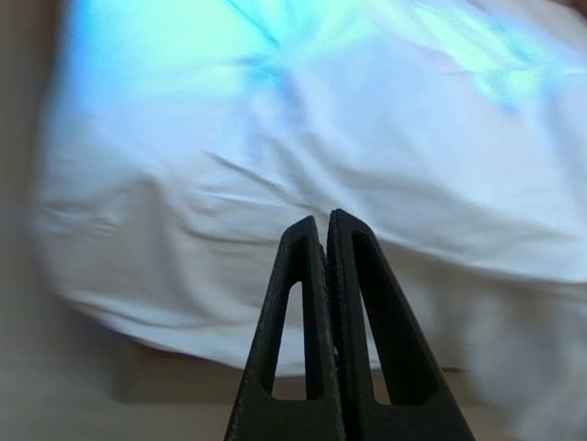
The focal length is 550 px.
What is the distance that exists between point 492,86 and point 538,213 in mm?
562

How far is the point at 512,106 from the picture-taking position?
1125mm

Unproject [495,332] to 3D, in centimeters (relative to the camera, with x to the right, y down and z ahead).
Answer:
(30.0, 16.6, 82.2)

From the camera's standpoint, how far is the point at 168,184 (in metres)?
0.604

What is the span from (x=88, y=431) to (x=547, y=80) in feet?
3.769

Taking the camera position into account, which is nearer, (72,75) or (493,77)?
(72,75)

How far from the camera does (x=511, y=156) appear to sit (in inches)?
29.87

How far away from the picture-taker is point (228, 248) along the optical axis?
0.672 m

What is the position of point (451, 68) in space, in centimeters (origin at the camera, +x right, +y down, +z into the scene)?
(22.2, -21.3, 80.0)

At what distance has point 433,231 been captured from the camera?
0.670 m

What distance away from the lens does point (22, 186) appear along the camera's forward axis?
120.6 cm

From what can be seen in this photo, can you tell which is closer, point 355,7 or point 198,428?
point 355,7

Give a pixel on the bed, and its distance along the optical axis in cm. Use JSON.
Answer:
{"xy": [207, 228], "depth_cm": 64.5}

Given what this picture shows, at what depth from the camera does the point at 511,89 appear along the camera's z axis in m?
1.183

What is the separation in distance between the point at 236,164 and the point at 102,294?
0.241m

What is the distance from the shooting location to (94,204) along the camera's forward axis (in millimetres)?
595

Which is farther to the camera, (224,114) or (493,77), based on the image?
(493,77)

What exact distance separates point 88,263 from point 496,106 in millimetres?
602
